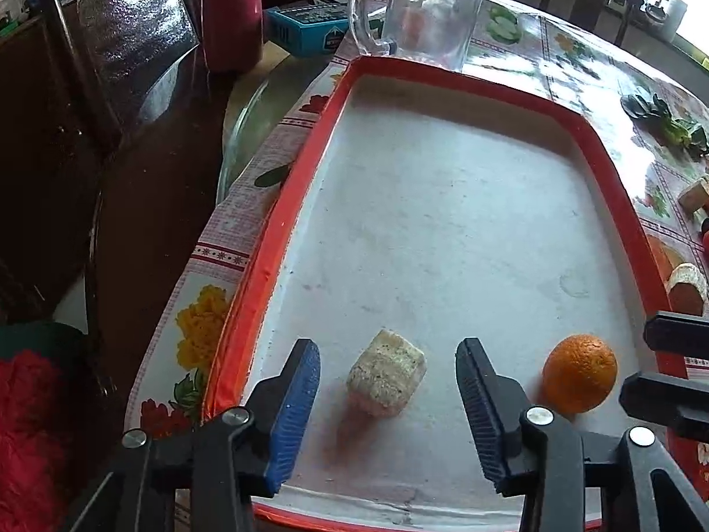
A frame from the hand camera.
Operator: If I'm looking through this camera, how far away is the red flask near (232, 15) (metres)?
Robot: 0.292
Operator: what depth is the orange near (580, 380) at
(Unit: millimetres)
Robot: 123
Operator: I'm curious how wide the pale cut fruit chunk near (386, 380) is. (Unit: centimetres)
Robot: 2.3
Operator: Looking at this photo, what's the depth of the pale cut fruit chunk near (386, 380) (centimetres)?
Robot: 11.7
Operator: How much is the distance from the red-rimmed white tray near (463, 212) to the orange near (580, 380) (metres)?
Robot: 0.117
